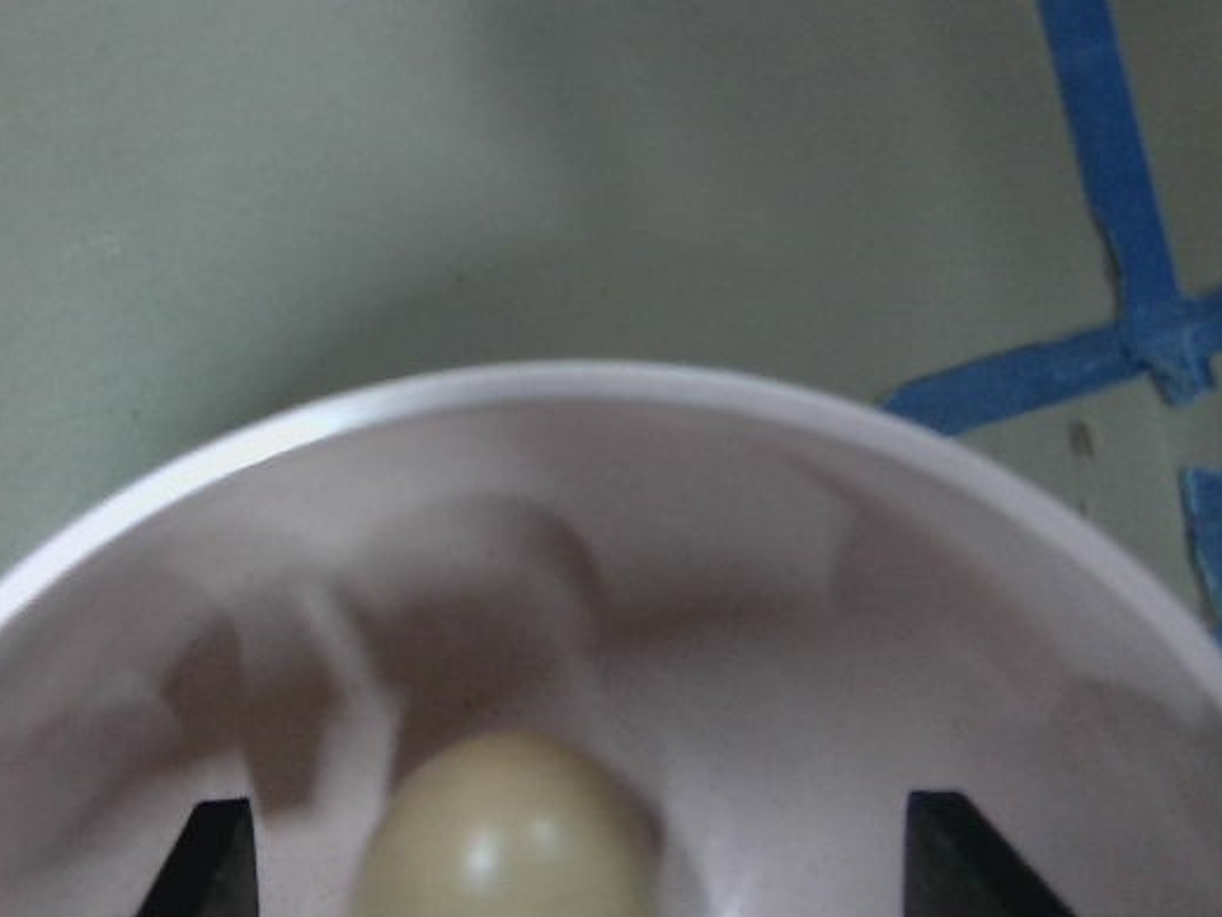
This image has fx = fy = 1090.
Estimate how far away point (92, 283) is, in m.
0.16
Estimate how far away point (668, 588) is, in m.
0.16
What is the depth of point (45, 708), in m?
0.13
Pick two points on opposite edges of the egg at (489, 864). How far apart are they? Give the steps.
Real size ≈ 4.3 cm
Edge pixels: (363, 864), (659, 864)
Apparent size = 659 − 363 = 296 px
